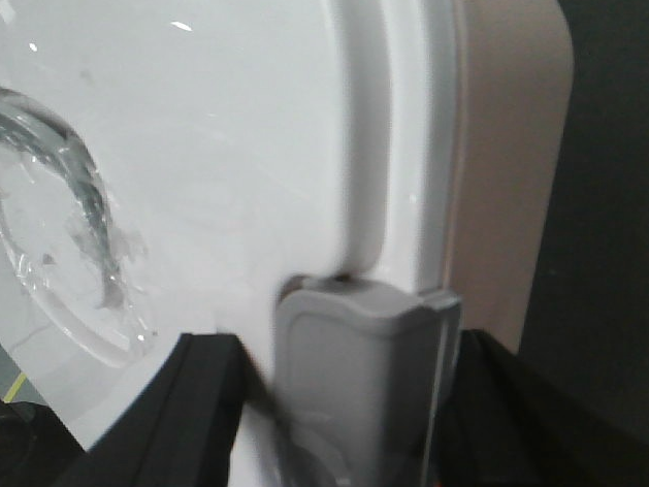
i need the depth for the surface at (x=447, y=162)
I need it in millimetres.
About 79 mm
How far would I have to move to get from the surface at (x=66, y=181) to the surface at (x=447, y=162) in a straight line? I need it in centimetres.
About 11 cm
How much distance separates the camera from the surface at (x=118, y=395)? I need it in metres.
About 0.19 m
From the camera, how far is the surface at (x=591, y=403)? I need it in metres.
About 0.26 m
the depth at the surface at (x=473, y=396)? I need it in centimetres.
About 9 cm
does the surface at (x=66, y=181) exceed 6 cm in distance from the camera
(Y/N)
Y
